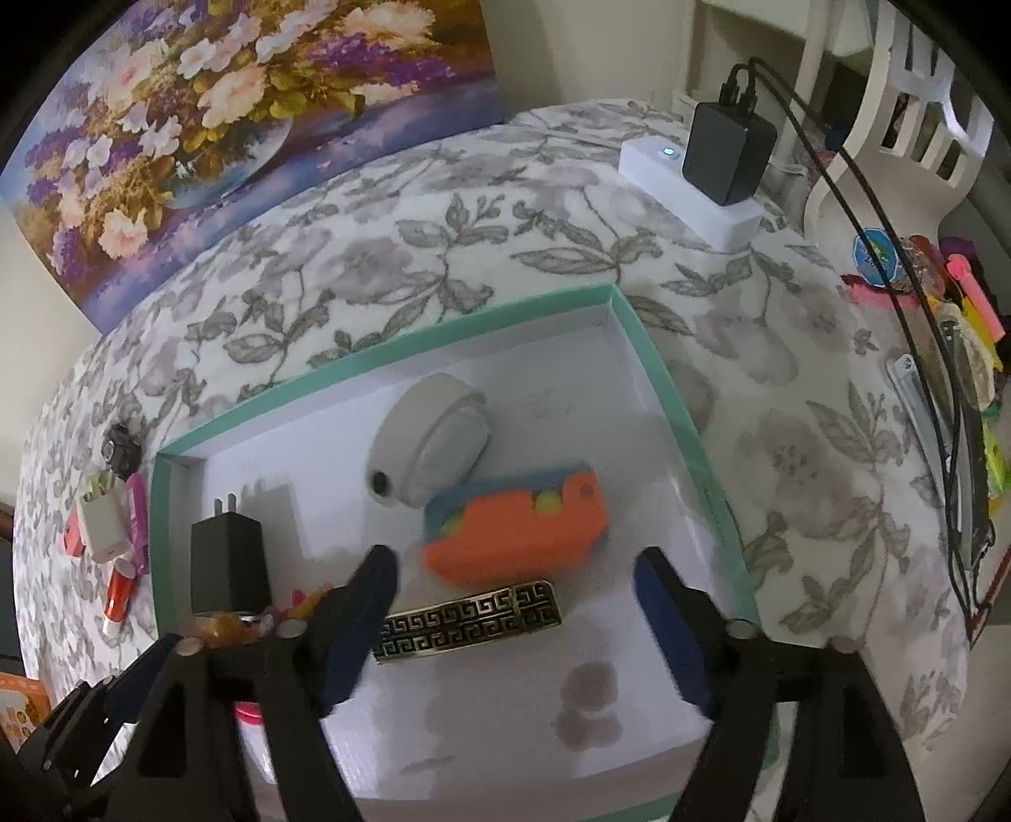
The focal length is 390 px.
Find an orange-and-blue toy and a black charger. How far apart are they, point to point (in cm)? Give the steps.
Orange-and-blue toy: at (515, 528), depth ≈ 14.4 cm
Black charger: at (228, 563), depth ≈ 14.2 cm
Gap in the image plane ≈ 13.8 cm
Depth gap = 14.4 − 14.2 = 0.2 cm
Straight-line distance = √(gap in the image plane² + depth gap²) = √(13.8² + 0.2²) = 13.8 cm
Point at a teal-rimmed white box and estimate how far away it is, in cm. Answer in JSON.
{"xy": [664, 374], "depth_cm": 15.3}
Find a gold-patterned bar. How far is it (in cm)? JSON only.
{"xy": [468, 620], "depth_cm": 13.8}
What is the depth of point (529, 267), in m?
0.216
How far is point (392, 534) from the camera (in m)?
0.168
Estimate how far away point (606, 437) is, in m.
0.173
